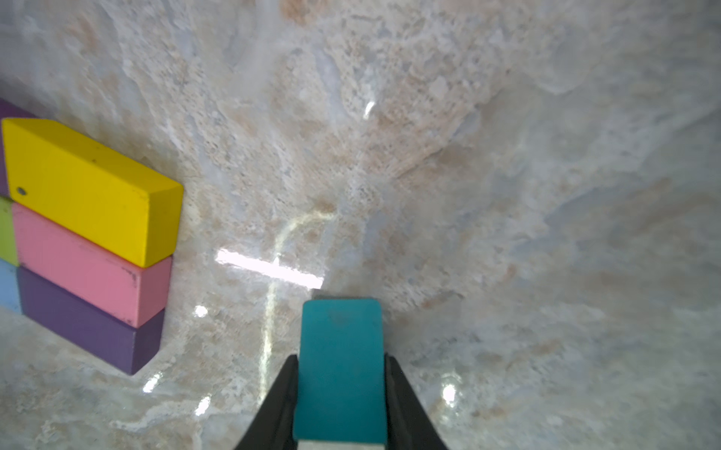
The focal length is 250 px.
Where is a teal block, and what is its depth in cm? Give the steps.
Pixel: (341, 380)
Edge pixels: (298, 369), (384, 371)
Size in the image = sqrt((384 - 298)**2 + (371 - 369)**2) = 86 px
Real size ~ 2.8 cm
Depth = focal length * real size / size in the image = 250 * 2.8 / 86 = 8.1 cm
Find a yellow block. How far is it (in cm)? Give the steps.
Pixel: (71, 179)
Edge pixels: (66, 228), (107, 147)
Size in the image = sqrt((107 - 66)**2 + (228 - 147)**2) = 91 px
Real size ~ 3.3 cm
Depth = focal length * real size / size in the image = 250 * 3.3 / 91 = 9.1 cm
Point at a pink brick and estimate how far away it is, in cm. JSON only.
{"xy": [126, 289], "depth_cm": 9.9}
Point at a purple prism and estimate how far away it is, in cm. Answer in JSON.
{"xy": [121, 344], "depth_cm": 11.0}
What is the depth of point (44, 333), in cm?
14.5
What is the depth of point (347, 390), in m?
0.081
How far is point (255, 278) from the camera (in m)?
0.104
